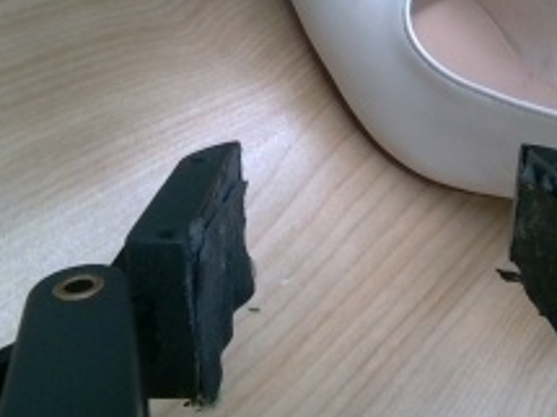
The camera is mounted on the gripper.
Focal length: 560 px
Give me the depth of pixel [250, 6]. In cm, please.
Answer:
approx. 18.7 cm
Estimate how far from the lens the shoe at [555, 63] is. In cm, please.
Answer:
approx. 18.6 cm
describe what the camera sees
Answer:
A pale shoe sits on a light wood-grain surface at the upper right, with the gripper's worn black jaws open in the foreground.
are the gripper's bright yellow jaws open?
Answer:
They're open, but the jaws are black, not yellow.
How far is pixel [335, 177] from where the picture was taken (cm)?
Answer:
approx. 17.4 cm
